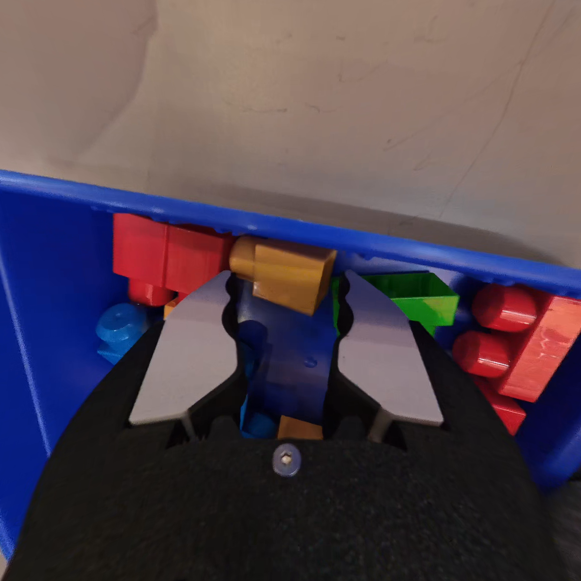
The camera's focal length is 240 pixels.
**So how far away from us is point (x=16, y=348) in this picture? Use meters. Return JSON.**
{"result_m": 0.110}

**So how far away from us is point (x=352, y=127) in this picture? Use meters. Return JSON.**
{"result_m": 0.136}

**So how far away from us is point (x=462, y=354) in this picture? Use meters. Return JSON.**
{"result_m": 0.153}

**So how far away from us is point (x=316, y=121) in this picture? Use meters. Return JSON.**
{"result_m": 0.137}

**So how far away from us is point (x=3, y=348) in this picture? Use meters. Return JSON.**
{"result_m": 0.106}

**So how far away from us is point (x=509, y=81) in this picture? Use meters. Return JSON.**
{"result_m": 0.122}

